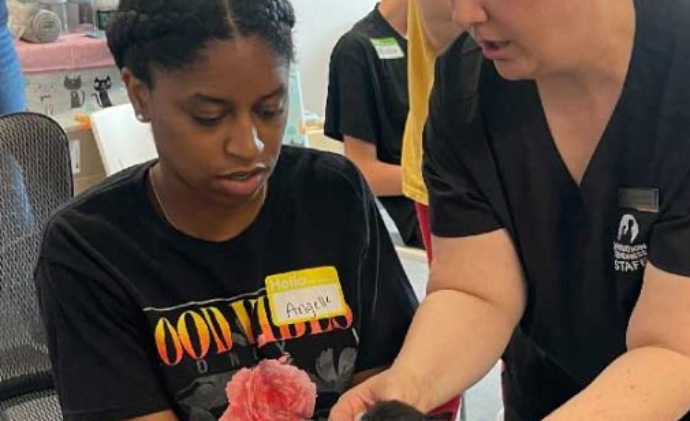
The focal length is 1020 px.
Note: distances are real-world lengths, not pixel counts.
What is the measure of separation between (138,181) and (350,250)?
0.85 ft

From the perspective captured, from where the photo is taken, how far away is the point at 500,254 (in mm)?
1145

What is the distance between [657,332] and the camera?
97 centimetres

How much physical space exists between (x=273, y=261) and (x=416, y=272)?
220cm

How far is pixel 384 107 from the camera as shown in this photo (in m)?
2.24

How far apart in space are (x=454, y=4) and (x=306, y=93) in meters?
3.87

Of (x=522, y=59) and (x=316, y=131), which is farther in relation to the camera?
(x=316, y=131)

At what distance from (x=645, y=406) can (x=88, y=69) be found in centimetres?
322

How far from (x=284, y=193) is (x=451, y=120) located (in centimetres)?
24

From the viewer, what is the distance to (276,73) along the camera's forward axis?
1.18 metres

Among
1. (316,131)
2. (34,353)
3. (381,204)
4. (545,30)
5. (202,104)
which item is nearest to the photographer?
(545,30)

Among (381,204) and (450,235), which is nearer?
(450,235)

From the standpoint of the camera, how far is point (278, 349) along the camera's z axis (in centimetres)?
121

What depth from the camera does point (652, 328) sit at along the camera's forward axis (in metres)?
0.97

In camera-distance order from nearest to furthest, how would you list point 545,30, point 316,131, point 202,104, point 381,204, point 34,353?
point 545,30
point 202,104
point 34,353
point 381,204
point 316,131

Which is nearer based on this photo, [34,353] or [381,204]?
[34,353]

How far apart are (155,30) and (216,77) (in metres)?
0.08

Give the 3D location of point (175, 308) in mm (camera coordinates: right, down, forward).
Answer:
(-187, 110, 1174)

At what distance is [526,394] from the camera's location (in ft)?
4.42

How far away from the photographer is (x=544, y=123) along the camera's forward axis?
43.0 inches

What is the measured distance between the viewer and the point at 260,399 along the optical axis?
1184mm

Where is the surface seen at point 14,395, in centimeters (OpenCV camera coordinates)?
(-41, 24, 135)

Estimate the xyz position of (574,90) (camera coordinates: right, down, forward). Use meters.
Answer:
(0.24, -0.13, 1.07)
